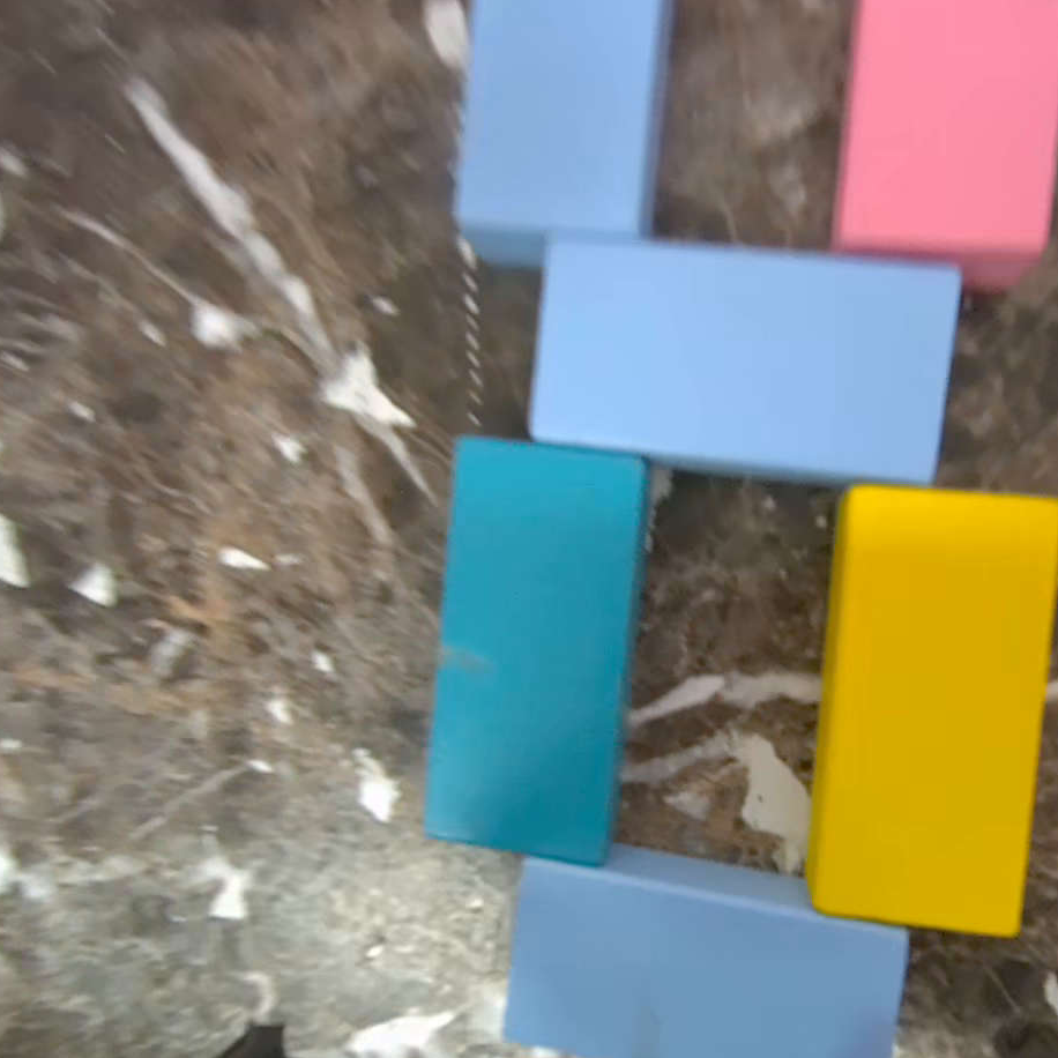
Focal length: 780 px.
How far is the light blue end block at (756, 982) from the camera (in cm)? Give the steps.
True span ≈ 6.1 cm
Endpoints: (512, 929), (898, 1013)
Span in pixels = √((898 − 512)² + (1013 − 929)²) = 395 px
Distance from the camera = focal length × true span / span in pixels = 780 × 6.1 / 395 = 12.0 cm
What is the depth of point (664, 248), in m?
0.115
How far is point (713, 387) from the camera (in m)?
0.116
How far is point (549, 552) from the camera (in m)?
0.120
